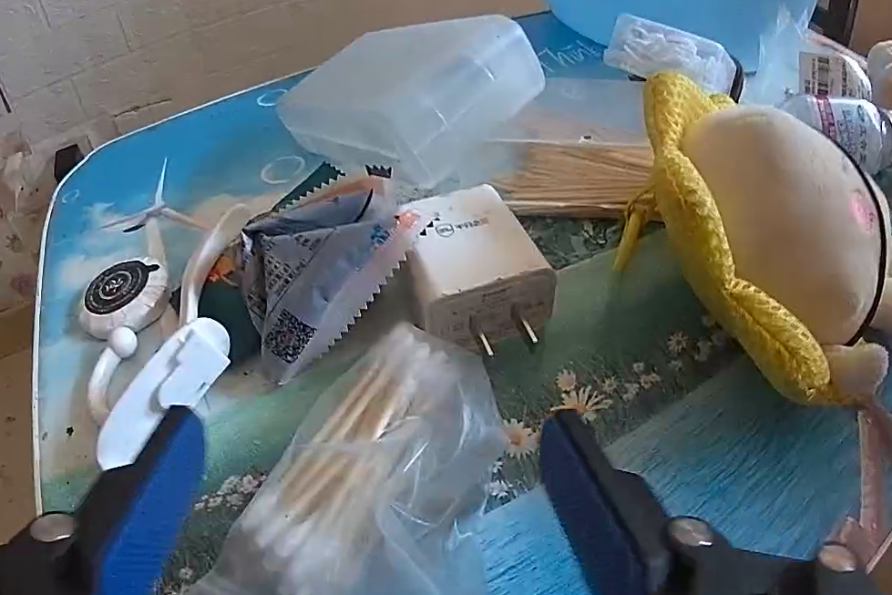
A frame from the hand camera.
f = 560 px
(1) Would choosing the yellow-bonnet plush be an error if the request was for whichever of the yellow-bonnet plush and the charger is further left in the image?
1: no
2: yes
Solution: 2
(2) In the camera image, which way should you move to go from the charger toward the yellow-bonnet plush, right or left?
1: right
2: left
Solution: 1
